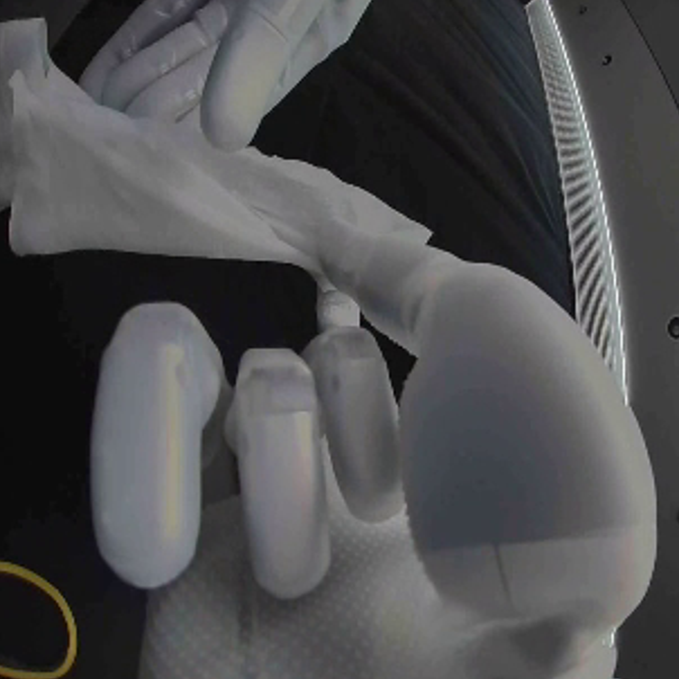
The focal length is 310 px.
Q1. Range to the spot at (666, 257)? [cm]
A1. 73.6

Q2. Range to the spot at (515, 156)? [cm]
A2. 99.0

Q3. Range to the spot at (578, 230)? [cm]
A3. 113.3

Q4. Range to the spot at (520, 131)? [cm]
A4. 103.5

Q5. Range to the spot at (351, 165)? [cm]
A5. 61.9

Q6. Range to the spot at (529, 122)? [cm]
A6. 109.9

